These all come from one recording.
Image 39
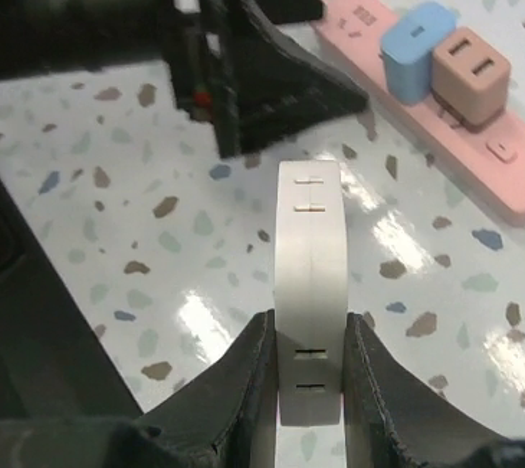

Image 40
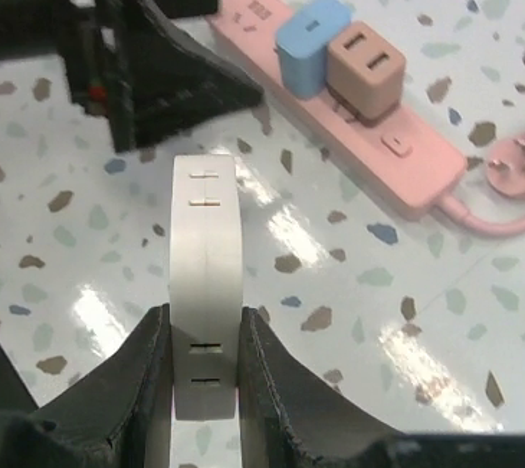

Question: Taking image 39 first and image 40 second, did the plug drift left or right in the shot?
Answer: Left

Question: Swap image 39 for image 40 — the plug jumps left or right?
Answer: Left

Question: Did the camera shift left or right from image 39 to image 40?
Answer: Right

